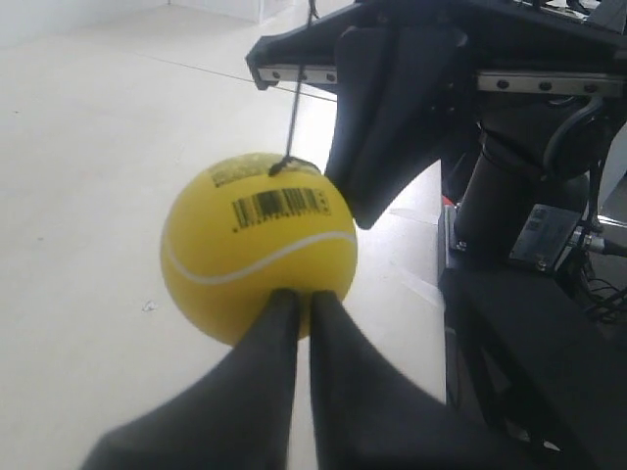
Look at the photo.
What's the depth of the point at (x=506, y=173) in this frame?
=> 41.2cm
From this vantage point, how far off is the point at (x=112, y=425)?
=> 28.5cm
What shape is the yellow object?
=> Round, like a sphere.
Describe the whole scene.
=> A yellow ball with a pale curved line and black markings is in front of the camera, with dark gripper fingers at the bottom of the view. Behind it is a plain, light-coloured surface. Black robotic hardware with metal strips and cables fills the right side.
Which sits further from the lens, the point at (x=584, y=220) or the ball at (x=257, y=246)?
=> the point at (x=584, y=220)
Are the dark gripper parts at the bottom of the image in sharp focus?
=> No, they are blurry.
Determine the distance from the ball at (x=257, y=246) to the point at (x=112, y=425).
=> 22.6cm
